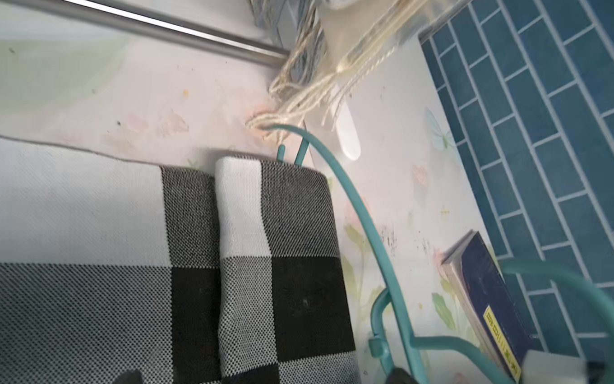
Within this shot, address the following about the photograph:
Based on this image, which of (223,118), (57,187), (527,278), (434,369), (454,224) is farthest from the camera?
(527,278)

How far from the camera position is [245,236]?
227 mm

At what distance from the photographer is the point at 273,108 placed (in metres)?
0.347

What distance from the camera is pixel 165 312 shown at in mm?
192

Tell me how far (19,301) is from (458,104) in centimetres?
75.1

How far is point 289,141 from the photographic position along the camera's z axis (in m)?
0.345

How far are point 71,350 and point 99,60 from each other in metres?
0.210

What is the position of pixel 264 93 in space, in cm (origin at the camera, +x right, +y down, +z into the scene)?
(-5.1, -10.5, 34.7)

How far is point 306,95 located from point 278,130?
47 mm

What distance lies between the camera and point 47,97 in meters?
0.199

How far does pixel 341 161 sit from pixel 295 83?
0.308ft

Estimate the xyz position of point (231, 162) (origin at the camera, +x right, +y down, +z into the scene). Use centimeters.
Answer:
(-6.2, -2.1, 23.8)

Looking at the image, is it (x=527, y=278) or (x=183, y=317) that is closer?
(x=183, y=317)

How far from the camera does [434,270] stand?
438 mm

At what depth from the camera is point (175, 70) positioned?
27.9cm

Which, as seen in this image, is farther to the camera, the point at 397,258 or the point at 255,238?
the point at 397,258

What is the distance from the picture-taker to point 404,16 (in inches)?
9.26
